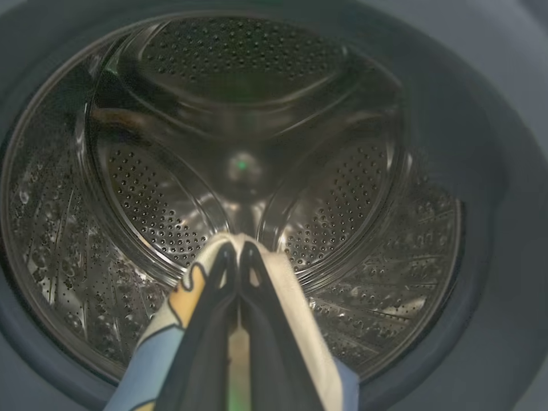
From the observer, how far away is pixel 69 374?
0.648 feet

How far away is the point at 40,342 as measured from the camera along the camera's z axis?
0.191m

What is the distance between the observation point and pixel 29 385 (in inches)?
6.55

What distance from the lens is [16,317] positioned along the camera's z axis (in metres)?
0.177
